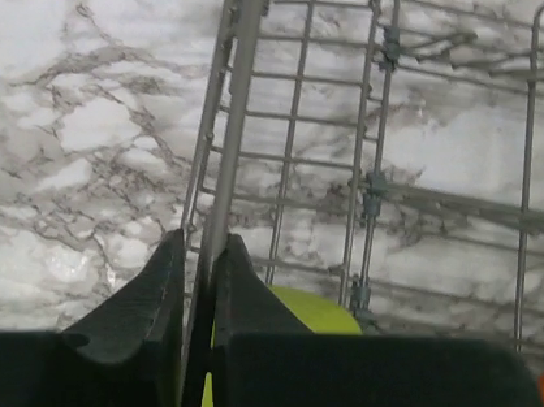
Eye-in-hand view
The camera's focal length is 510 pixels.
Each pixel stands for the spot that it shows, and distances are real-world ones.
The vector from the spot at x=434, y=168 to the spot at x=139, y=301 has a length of 0.35 m.
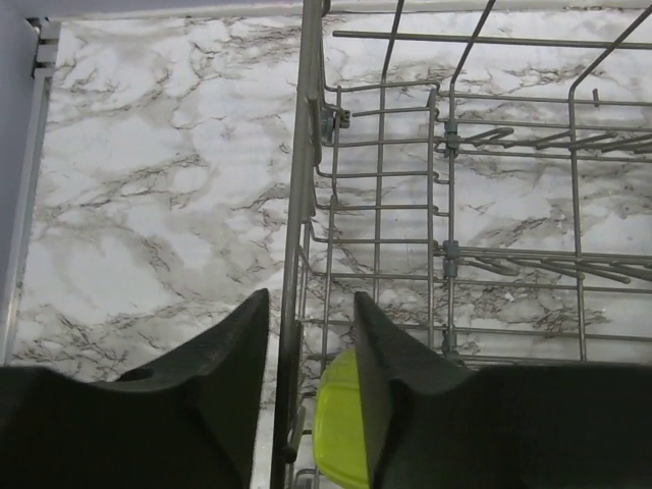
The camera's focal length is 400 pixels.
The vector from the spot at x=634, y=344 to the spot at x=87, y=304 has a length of 0.50 m.
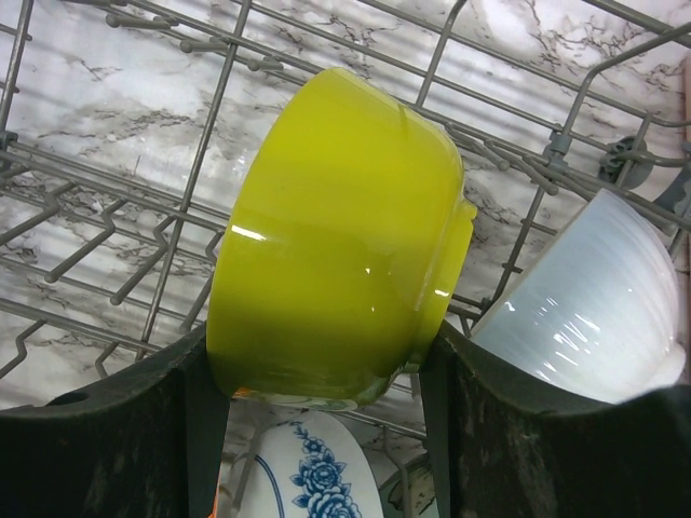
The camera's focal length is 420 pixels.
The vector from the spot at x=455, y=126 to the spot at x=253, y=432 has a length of 0.25 m.
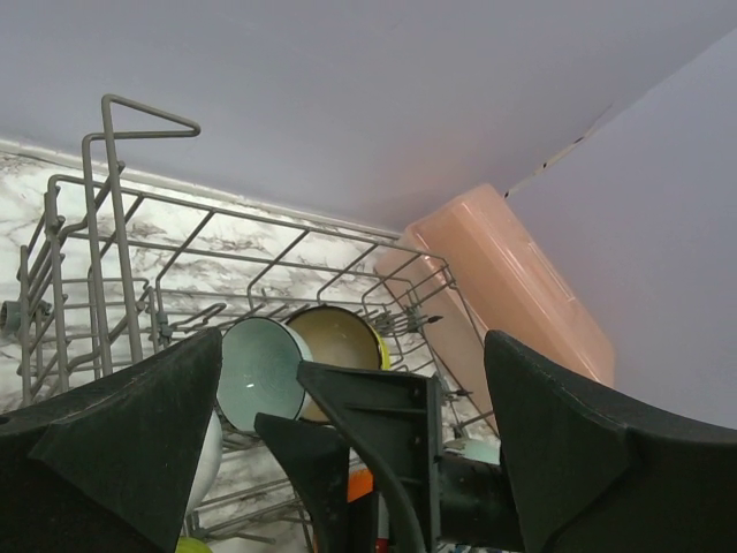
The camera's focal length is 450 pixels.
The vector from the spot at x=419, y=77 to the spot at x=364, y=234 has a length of 0.33 m.
